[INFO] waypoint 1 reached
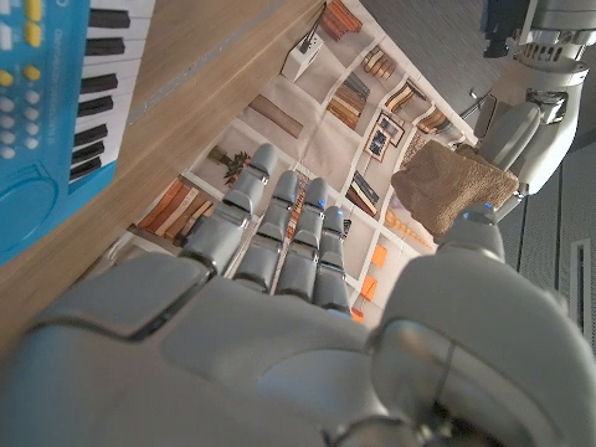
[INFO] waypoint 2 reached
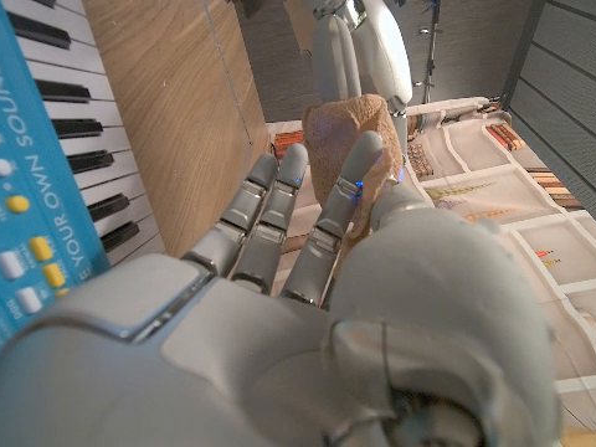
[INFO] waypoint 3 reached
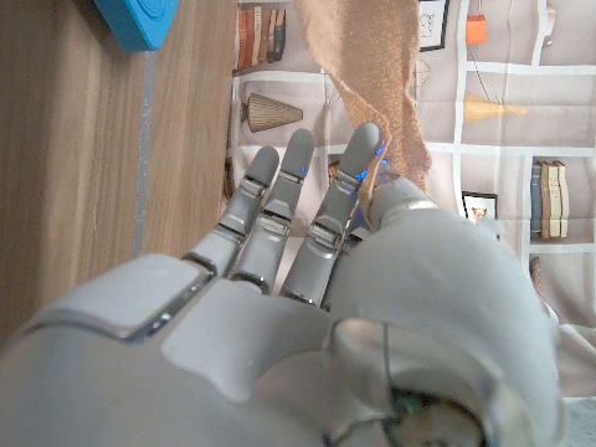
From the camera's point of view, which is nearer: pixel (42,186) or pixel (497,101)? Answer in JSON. {"value": "pixel (42,186)"}
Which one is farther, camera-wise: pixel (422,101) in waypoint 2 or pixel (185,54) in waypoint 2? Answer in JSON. {"value": "pixel (422,101) in waypoint 2"}
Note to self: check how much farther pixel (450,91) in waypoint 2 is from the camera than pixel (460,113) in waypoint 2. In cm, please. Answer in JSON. {"value_cm": 88.4}
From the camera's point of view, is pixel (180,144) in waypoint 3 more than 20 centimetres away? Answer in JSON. {"value": true}
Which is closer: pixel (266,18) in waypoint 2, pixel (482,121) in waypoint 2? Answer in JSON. {"value": "pixel (482,121) in waypoint 2"}
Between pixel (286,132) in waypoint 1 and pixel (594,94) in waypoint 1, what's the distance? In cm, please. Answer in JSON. {"value_cm": 190.6}
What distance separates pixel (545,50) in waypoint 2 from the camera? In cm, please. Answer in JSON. {"value_cm": 160.3}
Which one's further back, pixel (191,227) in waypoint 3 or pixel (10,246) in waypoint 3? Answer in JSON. {"value": "pixel (191,227) in waypoint 3"}
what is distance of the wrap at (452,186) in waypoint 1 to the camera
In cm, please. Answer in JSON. {"value_cm": 23.4}
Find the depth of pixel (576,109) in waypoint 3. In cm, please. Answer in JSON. {"value_cm": 56.2}
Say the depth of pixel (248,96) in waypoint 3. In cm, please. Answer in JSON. {"value_cm": 62.9}
